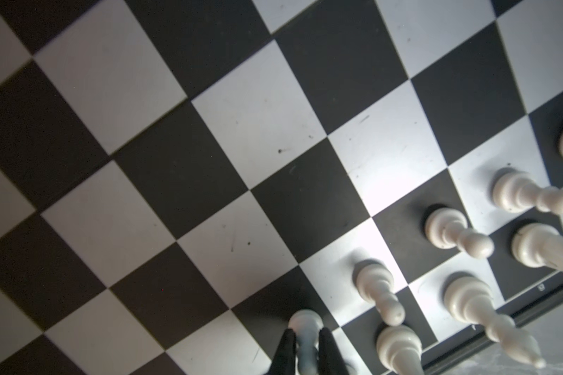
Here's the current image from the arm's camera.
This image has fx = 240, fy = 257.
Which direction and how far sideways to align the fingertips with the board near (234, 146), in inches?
left by 1.0
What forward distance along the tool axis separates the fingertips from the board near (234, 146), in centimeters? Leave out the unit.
2.8
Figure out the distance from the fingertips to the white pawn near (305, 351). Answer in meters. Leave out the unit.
0.006
